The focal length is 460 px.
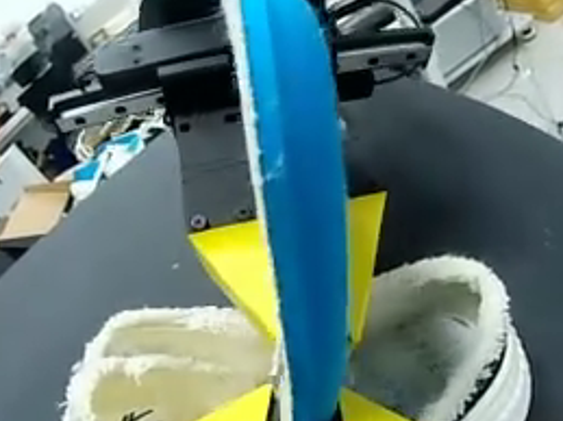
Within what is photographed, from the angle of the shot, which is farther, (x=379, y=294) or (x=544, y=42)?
(x=544, y=42)

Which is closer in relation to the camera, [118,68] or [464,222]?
[118,68]

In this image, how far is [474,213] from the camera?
0.741 ft

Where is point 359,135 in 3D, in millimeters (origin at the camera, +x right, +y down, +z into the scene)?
(58, -56, 338)

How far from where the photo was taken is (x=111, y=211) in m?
0.522

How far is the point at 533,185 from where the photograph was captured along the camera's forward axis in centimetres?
21.7

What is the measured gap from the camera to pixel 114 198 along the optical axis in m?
0.547

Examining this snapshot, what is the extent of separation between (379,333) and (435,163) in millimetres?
139

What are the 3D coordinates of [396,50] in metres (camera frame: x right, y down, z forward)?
(0.041, -0.058, 0.155)

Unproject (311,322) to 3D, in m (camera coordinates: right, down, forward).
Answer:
(0.005, 0.020, 0.080)

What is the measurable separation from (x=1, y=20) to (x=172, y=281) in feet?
15.739

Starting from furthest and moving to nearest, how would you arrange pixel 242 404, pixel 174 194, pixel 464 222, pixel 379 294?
1. pixel 174 194
2. pixel 464 222
3. pixel 379 294
4. pixel 242 404

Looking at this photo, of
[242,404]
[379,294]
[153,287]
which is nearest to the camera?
[242,404]

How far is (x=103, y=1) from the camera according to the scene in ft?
13.033

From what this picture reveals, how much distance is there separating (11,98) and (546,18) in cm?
466.8

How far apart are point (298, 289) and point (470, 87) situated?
1.804m

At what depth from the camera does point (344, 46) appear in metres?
0.150

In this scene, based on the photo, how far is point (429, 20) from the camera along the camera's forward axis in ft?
4.968

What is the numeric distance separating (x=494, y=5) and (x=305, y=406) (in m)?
1.887

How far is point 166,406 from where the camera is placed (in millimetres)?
131

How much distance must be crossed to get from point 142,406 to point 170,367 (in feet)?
0.051

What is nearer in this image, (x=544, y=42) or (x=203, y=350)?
(x=203, y=350)

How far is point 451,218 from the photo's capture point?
233 mm
